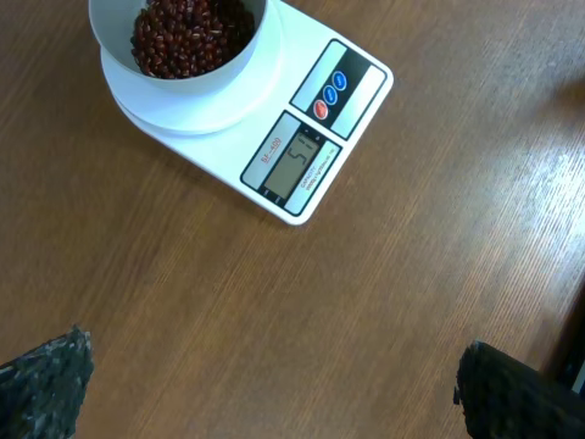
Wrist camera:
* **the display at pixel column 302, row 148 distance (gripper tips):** 24 cm
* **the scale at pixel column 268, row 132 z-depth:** 31 cm
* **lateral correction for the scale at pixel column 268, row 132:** left: 1 cm
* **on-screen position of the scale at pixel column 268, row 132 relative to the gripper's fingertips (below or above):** above
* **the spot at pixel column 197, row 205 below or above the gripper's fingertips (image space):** above
